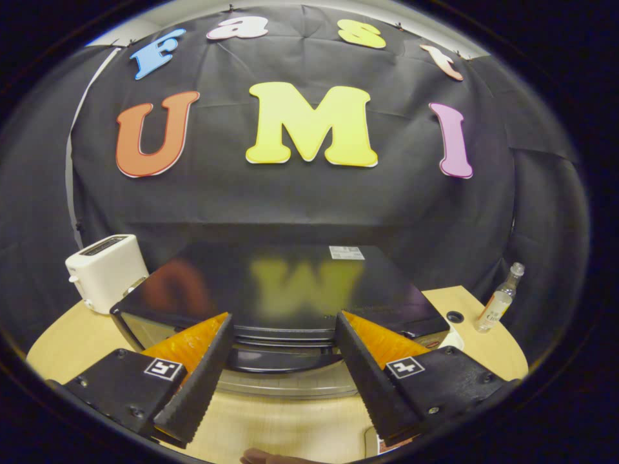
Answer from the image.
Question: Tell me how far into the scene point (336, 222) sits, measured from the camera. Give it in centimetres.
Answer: approx. 54.3 cm

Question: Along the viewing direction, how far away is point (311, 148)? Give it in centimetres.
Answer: approx. 49.7 cm

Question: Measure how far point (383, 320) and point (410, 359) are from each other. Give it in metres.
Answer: approx. 0.095 m

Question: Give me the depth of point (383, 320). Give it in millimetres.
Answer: approx. 158 mm

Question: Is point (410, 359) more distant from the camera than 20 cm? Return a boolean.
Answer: false

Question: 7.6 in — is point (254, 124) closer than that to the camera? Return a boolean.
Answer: false

